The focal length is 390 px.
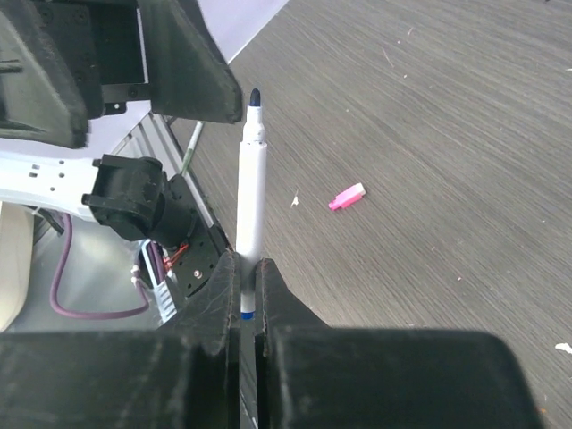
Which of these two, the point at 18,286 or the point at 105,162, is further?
the point at 18,286

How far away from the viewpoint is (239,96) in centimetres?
14.1

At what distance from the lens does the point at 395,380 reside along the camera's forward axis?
3.2cm

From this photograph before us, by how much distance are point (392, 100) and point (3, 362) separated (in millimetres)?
461

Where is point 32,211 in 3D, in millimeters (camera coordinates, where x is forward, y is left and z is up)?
(758, 523, 7)

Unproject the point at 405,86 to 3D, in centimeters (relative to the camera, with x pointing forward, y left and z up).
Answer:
(44.3, -13.2, 14.3)

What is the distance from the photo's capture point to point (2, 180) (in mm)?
393

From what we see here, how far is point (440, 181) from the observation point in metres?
0.379

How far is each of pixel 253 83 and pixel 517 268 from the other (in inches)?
17.21

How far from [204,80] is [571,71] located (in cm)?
35.9

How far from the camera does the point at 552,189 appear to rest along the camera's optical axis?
12.88 inches

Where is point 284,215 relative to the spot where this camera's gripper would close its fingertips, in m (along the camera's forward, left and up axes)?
(0.312, -0.012, 0.018)

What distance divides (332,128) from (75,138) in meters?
0.396

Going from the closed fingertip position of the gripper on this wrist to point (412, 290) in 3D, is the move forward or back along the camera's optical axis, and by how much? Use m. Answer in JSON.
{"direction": "forward", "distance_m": 0.203}

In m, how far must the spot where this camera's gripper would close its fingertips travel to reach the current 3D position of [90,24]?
0.131

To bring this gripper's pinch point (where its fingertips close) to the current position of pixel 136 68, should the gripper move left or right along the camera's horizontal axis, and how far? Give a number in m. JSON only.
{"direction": "left", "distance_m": 0.063}

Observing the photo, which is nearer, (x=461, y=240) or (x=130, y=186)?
(x=461, y=240)

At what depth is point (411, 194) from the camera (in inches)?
15.30

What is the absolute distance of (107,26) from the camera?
0.180 meters

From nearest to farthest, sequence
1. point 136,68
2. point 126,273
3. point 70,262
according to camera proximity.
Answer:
1. point 136,68
2. point 126,273
3. point 70,262

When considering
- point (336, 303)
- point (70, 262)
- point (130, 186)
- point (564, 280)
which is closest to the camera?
point (564, 280)

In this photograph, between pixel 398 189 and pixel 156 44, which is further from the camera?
pixel 398 189

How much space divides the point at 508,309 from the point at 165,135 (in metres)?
0.564

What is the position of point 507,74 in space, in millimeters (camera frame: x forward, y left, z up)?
(386, -212, 134)

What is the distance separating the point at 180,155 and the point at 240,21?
0.892 feet

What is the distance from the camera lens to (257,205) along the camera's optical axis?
0.130 m

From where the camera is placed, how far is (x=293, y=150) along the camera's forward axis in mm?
495
